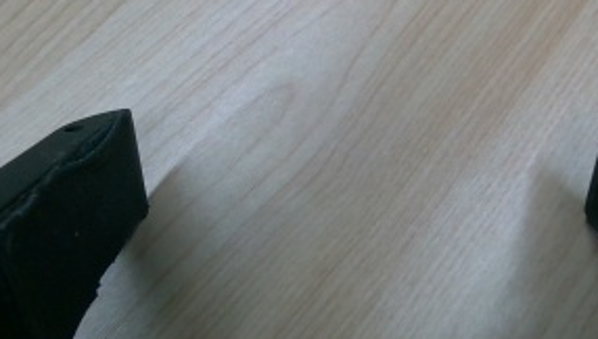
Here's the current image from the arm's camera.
<question>What's the range from the camera to the point at 86,61?</question>
<answer>~11.2 centimetres.</answer>
<question>What's the range from the camera to the point at 356,153?</question>
<answer>~10.0 centimetres.</answer>
<question>What's the range from the camera to the point at 134,291?</question>
<answer>~9.4 centimetres.</answer>
